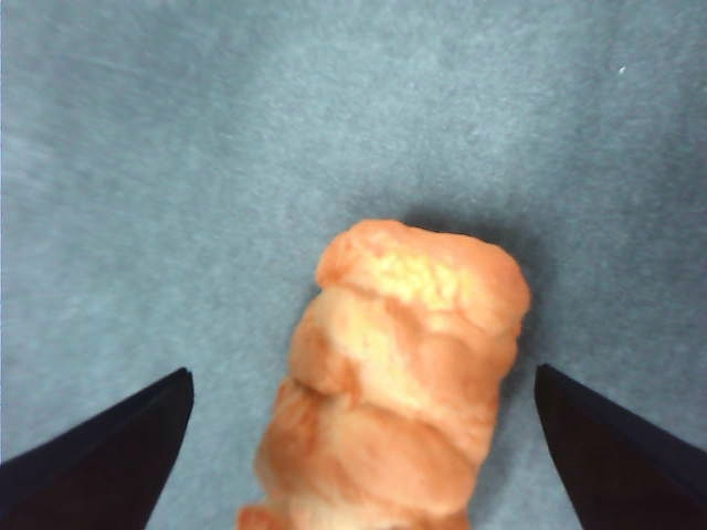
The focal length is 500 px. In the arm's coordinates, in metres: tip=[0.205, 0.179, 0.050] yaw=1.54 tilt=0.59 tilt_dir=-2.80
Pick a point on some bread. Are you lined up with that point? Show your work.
Bread: pixel (377, 442)
Where the gripper would land: (366, 383)
Error right in the image ≈ 0.004 m
Error up in the image ≈ -0.013 m
Image right, in the arm's axes = (cos(yaw), sin(yaw)) = (cos(1.54), sin(1.54)) = (0.031, 1.000)
Image up, in the arm's axes = (-sin(yaw), cos(yaw)) = (-1.000, 0.031)
Move = error right × image right + error up × image up = 0.004 × (0.031, 1.000) + (-0.013) × (-1.000, 0.031) = (0.013, 0.004) m
Goal = tip + move = (0.205, 0.179) + (0.013, 0.004) = (0.218, 0.183) m
Distance to move = √(0.013² + 0.004²) = 0.014 m
Lined up (within 0.02 m)? 0.014 < 0.02, so yes
